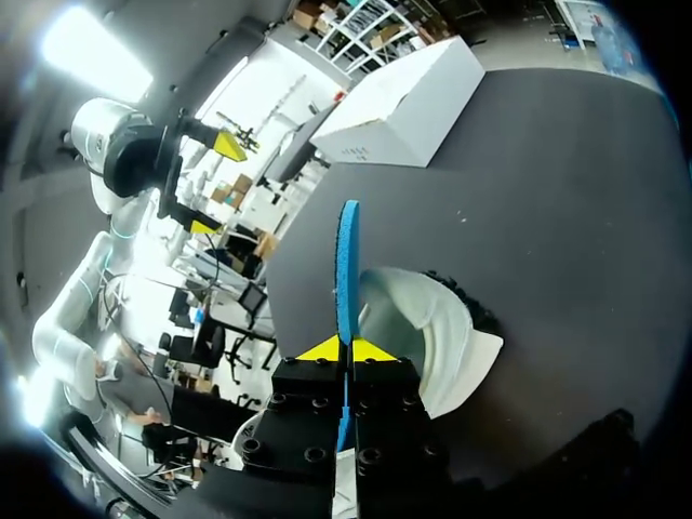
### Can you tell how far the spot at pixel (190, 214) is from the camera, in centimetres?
23.1cm.

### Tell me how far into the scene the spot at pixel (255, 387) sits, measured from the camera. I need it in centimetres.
195.3cm.

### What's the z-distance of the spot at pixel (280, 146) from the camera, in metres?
2.054m.

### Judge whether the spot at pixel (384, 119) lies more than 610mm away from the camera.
No.

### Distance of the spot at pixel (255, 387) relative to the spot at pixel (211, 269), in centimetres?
128.3cm.

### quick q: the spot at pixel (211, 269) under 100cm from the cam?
No.

